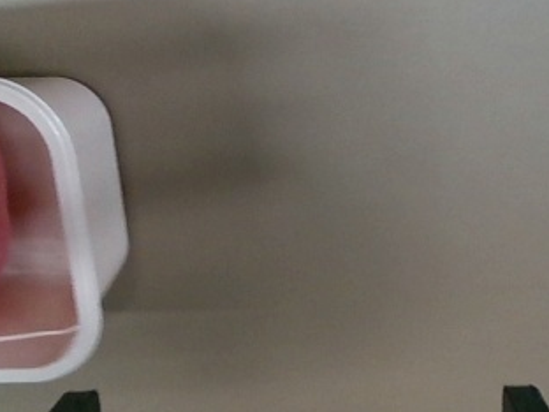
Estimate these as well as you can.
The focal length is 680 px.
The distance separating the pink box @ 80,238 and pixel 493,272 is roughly 357 mm.
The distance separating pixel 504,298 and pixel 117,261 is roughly 347 mm.
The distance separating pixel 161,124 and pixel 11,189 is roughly 148 mm.
